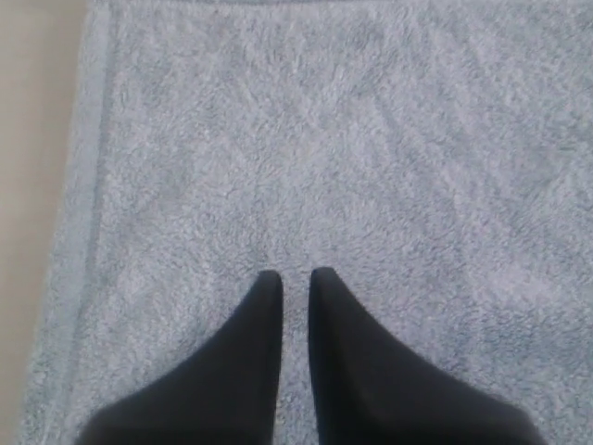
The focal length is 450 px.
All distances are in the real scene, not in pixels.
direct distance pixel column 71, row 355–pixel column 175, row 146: 0.115 metres
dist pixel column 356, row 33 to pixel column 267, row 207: 0.119 metres
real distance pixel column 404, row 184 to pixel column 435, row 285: 0.053 metres
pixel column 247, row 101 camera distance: 0.258 metres
